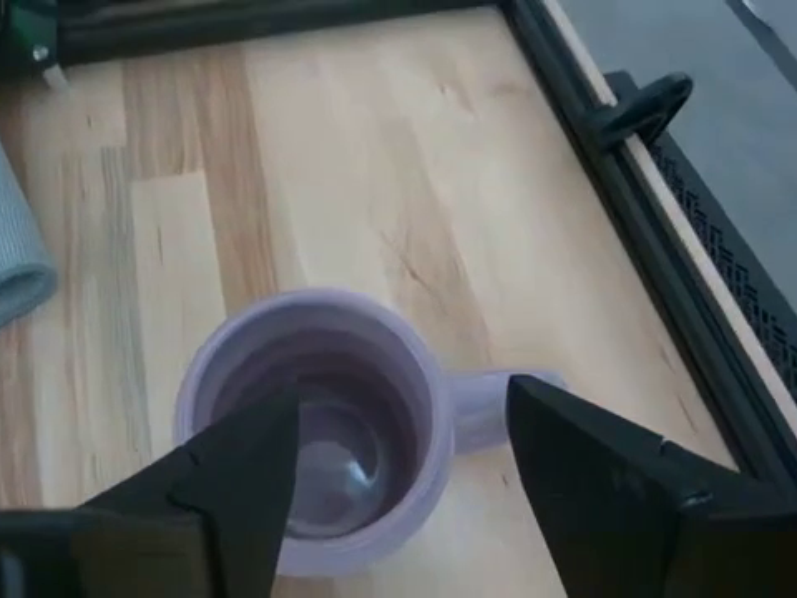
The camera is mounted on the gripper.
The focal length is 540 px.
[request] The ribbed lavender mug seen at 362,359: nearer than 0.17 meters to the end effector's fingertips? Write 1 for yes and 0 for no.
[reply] 1
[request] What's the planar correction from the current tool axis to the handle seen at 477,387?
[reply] right 0.050 meters; down 0.075 meters
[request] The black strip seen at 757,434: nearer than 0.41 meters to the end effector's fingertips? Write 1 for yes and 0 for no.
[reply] 1
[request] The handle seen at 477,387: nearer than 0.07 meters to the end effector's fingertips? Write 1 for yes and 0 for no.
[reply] 0
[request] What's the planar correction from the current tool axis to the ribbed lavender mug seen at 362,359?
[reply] left 0.007 meters; down 0.031 meters
